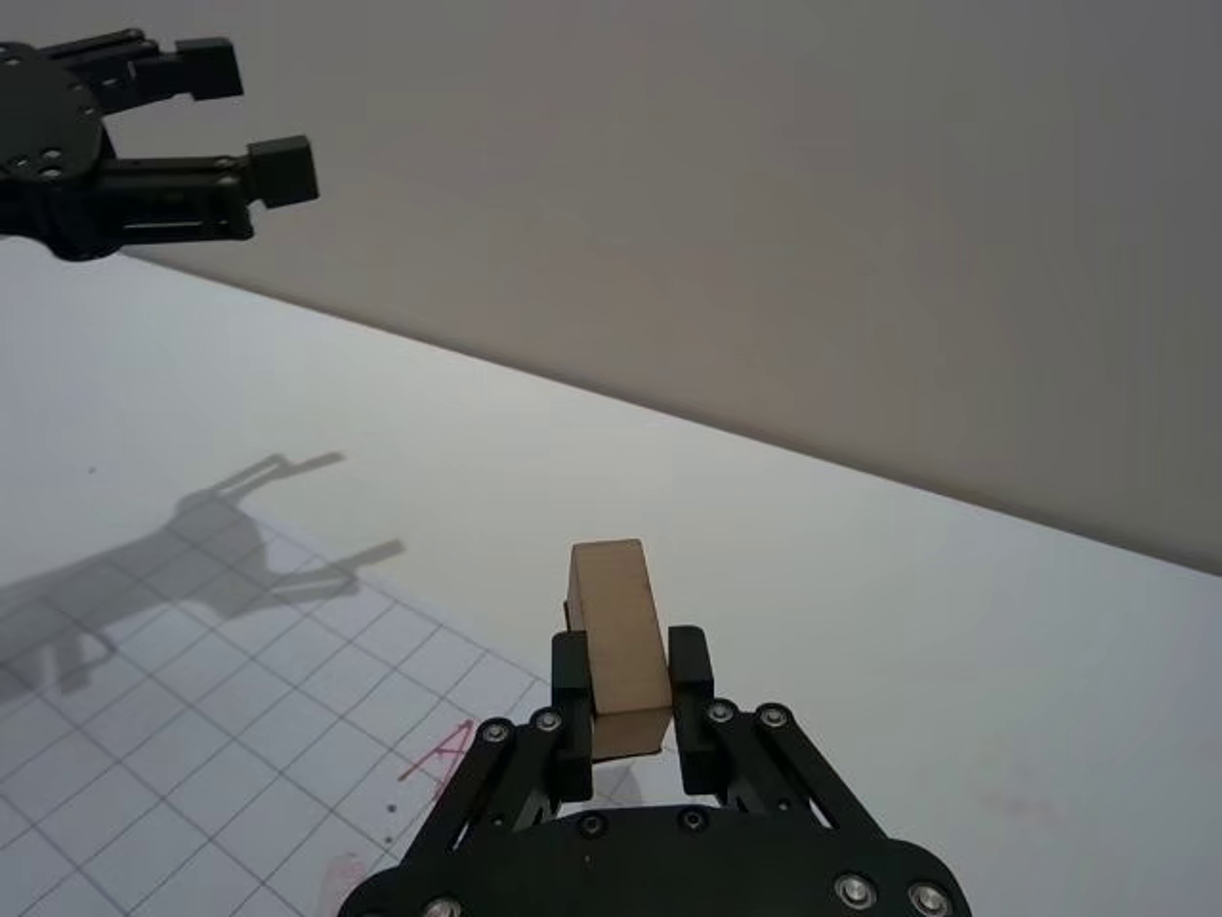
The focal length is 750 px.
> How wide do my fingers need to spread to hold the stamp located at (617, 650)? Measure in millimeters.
Roughly 17 mm
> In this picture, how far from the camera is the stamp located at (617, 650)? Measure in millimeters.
Roughly 166 mm
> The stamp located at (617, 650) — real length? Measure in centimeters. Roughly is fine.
Roughly 5 cm
